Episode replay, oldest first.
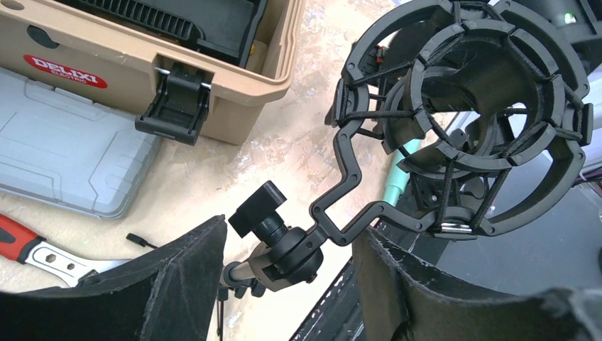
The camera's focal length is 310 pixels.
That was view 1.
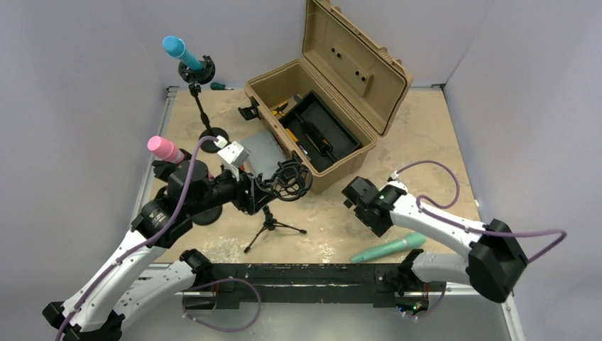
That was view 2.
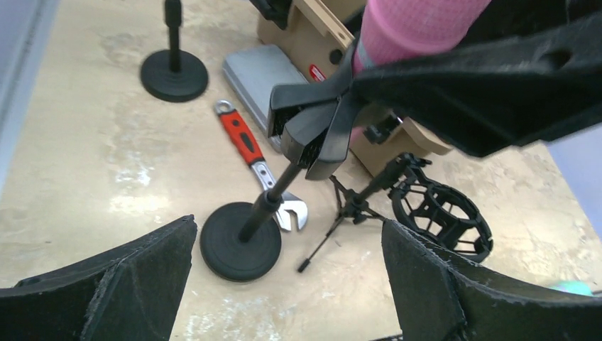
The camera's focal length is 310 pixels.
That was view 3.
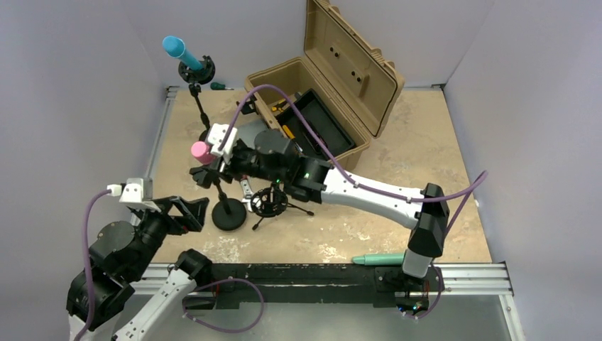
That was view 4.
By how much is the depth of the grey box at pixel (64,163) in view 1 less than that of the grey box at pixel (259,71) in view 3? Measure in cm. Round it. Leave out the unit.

21

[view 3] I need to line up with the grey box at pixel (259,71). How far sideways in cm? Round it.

left 7

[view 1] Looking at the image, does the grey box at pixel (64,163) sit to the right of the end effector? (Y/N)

N

